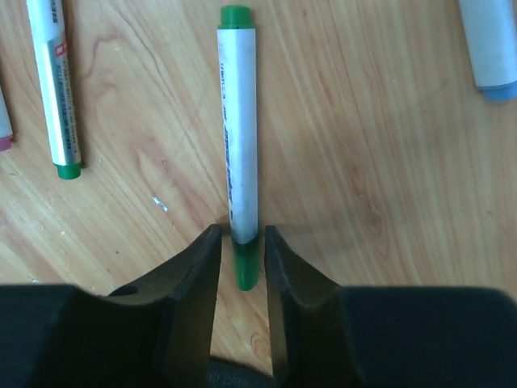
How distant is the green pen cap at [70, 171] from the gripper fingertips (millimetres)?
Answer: Distance is 80 millimetres.
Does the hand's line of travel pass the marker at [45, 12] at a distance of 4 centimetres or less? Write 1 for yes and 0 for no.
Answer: 0
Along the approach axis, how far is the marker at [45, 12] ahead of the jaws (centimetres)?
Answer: Close to 3.2 centimetres.
